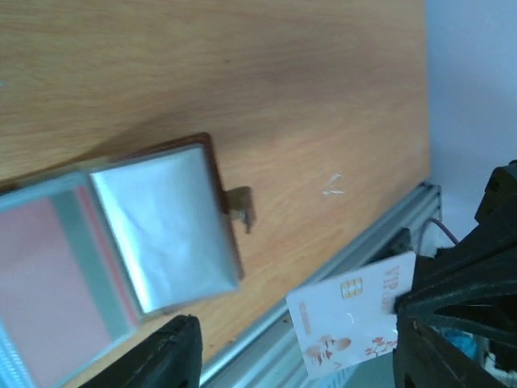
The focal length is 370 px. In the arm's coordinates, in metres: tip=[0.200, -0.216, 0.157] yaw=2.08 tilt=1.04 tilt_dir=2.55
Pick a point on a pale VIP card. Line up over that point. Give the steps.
Pale VIP card: pixel (342, 315)
Going straight down, the gripper lands at: (55, 265)
Error right in the image: about 0.064 m
Error up in the image: about -0.017 m
Image right, in the arm's axes = (cos(yaw), sin(yaw)) = (cos(2.08), sin(2.08)) = (-0.487, 0.873)
Image up, in the arm's axes = (-sin(yaw), cos(yaw)) = (-0.873, -0.487)
Move = error right * image right + error up * image up = 0.064 * (-0.487, 0.873) + (-0.017) * (-0.873, -0.487) = (-0.016, 0.064) m
New position = tip + move = (0.200, -0.216) + (-0.016, 0.064) = (0.184, -0.152) m
Distance to move = sqrt((-0.016)^2 + 0.064^2) = 0.066 m
Lined up to begin with (within 0.02 m)? 0.066 >= 0.02, so no
